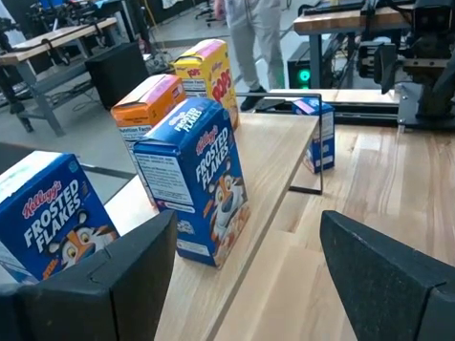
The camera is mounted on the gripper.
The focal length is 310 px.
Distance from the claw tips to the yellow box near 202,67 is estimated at 0.285 m.
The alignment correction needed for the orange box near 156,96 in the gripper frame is 0.073 m to the left and 0.023 m up.
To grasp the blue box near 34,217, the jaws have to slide left.
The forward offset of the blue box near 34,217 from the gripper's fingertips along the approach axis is 0.083 m.
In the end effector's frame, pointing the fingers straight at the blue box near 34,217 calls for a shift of 0.136 m to the left and 0.042 m down.
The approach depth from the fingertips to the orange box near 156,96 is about 0.192 m.
